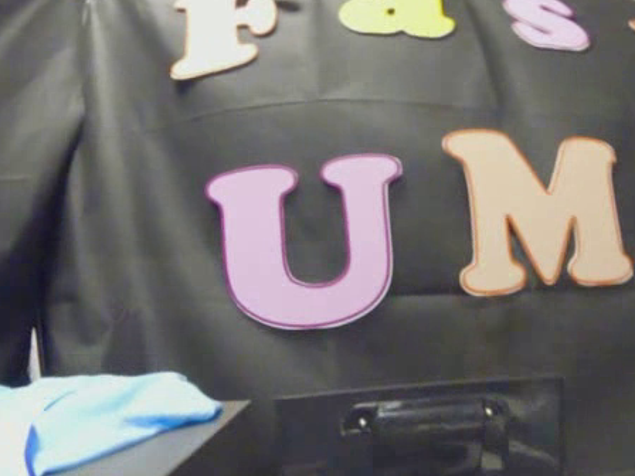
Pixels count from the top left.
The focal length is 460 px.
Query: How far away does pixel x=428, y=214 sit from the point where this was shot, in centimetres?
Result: 73.2 cm
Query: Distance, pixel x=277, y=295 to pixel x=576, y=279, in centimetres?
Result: 49.1 cm
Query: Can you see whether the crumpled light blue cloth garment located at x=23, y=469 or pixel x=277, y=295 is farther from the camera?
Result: Pixel x=277, y=295
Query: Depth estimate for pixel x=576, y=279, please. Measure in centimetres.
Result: 68.0 cm
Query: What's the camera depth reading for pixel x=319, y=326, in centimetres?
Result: 70.5 cm
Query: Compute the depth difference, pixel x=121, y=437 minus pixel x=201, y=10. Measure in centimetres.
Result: -65.2 cm
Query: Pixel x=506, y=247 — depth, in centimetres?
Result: 70.0 cm
